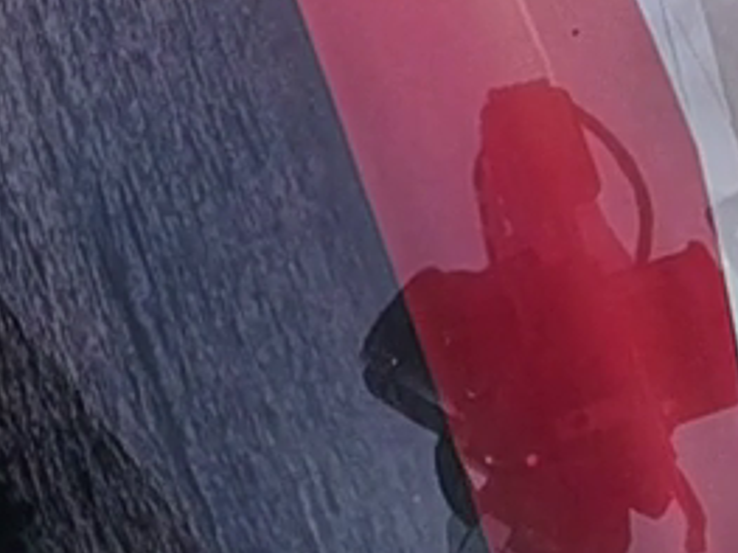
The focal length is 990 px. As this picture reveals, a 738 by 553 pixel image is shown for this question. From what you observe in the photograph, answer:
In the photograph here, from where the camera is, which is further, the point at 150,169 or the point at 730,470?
the point at 730,470

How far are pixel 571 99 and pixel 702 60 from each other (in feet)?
0.27

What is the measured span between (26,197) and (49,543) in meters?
0.05

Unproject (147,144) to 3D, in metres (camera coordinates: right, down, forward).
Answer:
(-0.036, -0.022, 0.160)

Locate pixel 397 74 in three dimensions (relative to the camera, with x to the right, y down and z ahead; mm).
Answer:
(6, -42, 204)

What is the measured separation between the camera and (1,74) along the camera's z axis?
14.6 cm

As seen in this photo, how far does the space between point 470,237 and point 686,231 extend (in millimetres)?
88

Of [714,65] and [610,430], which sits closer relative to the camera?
[610,430]

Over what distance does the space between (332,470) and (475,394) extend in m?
0.04

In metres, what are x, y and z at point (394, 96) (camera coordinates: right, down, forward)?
(0.005, -0.037, 0.201)

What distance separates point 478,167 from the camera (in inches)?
8.39

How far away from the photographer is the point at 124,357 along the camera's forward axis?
0.482 ft

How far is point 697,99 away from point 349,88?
5.59 inches

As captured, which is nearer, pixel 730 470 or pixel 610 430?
pixel 610 430

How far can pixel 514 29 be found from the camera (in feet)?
0.78

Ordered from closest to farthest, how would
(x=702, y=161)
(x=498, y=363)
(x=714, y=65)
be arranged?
1. (x=498, y=363)
2. (x=702, y=161)
3. (x=714, y=65)

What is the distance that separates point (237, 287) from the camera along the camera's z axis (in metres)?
0.16

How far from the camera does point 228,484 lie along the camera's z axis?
0.15 m

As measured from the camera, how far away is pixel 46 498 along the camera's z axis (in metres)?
0.13

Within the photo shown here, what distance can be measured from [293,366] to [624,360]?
0.10 meters

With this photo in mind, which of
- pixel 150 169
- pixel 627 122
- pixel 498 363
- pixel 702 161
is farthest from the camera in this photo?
pixel 702 161

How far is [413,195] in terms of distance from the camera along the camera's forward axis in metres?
0.20

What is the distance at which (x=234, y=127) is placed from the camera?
0.17 metres
